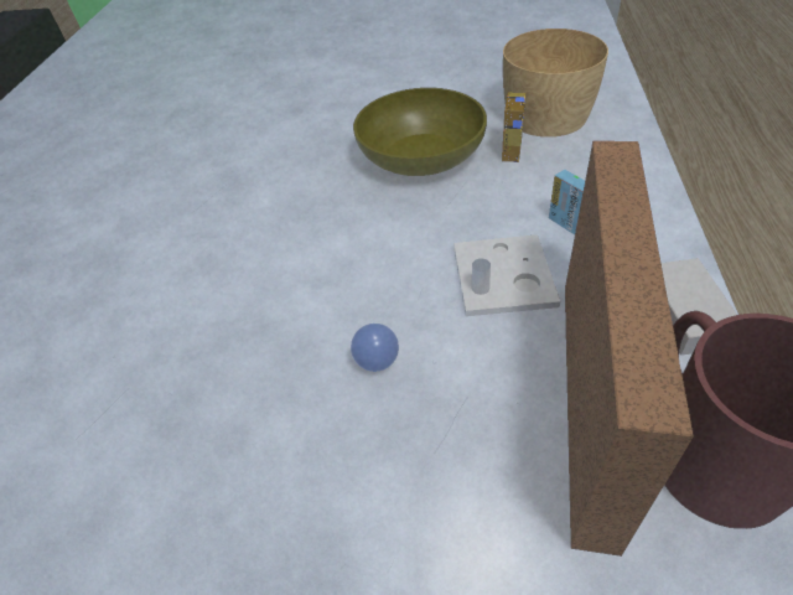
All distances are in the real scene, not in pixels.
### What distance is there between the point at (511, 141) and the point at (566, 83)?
Roughly 0.092 metres

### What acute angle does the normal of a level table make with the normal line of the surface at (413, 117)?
Roughly 45 deg

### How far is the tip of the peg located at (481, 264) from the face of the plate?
Roughly 0.032 metres

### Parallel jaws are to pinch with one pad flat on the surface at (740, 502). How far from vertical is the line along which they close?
Roughly 88 deg

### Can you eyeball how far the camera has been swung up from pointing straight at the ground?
Roughly 43 deg

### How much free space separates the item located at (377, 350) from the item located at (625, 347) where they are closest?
Roughly 0.146 metres

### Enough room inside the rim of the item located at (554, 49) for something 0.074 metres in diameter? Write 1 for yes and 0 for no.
1

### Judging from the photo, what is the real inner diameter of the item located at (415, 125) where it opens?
Roughly 0.157 metres

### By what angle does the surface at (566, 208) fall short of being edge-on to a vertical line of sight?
Roughly 0 deg

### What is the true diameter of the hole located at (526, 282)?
Roughly 0.026 metres

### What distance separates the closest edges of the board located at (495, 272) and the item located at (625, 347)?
Roughly 0.005 metres

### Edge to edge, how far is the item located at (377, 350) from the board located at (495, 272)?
Roughly 0.076 metres

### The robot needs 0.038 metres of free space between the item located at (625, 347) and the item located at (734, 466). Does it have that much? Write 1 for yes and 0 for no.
0

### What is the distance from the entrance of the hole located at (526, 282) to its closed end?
Roughly 0.008 metres

